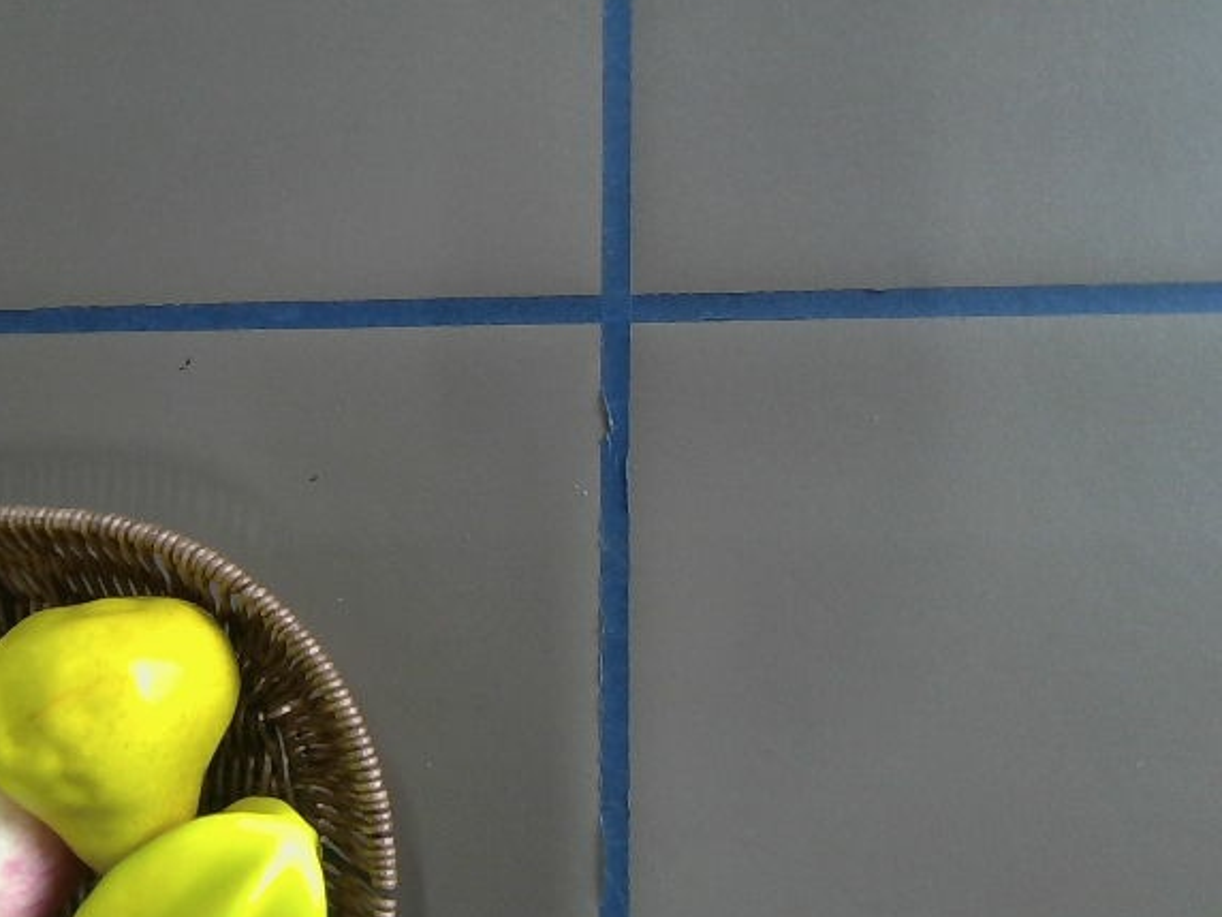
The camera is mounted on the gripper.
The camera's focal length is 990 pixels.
Looking at the stubby yellow fruit near (103, 700), how wide is it?
74 mm

Guess how far the stubby yellow fruit near (103, 700) is from the lens.
280 mm

